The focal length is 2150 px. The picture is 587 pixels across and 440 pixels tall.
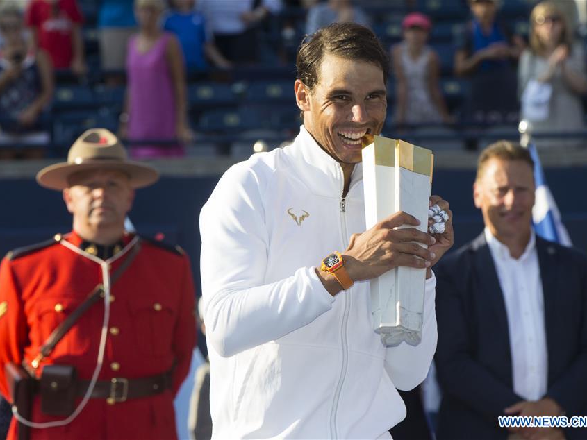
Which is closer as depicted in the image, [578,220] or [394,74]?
[578,220]

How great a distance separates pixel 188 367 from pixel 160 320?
1.34ft

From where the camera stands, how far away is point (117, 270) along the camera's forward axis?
990 centimetres

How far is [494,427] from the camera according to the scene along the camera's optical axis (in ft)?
30.6

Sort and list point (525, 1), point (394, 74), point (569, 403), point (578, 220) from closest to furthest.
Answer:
point (569, 403) < point (578, 220) < point (394, 74) < point (525, 1)

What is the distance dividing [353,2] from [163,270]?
14.3 metres

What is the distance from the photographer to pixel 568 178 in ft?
53.4

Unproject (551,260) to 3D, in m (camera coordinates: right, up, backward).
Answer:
(1.17, -0.19, -9.77)

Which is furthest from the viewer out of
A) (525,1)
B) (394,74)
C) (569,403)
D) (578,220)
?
(525,1)

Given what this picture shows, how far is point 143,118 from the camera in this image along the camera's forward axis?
17.0 meters

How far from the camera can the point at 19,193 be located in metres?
15.6

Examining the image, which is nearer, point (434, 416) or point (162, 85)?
point (434, 416)

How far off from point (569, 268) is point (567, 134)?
22.1ft

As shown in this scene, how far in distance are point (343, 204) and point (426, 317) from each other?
0.40 meters

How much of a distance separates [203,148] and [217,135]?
3.38 feet

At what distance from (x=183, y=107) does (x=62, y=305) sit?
7569 mm

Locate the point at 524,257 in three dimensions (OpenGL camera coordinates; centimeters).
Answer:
(106, -17, -984)

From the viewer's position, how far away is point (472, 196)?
15.9m

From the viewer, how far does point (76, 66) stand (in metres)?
19.4

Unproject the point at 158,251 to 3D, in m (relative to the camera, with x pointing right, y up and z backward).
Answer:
(-0.64, -0.15, -10.27)

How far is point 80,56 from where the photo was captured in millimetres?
19377

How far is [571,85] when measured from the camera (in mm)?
16779

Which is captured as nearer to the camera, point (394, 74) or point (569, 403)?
point (569, 403)
